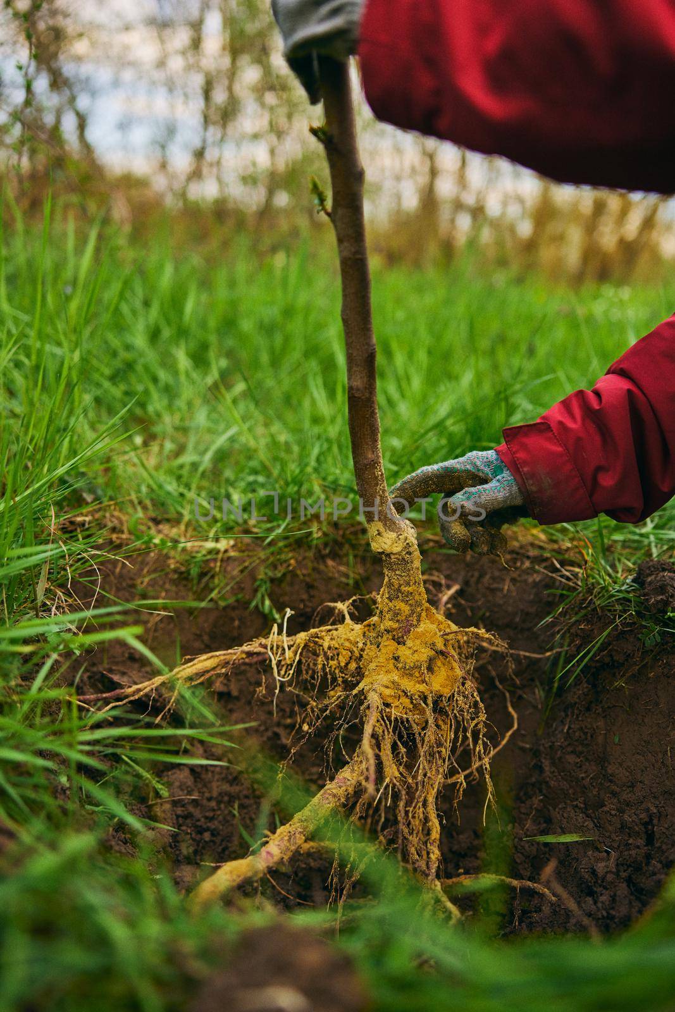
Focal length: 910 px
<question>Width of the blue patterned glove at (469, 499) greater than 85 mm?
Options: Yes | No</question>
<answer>Yes</answer>
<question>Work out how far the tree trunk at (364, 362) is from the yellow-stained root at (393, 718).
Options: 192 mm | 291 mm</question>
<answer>291 mm</answer>
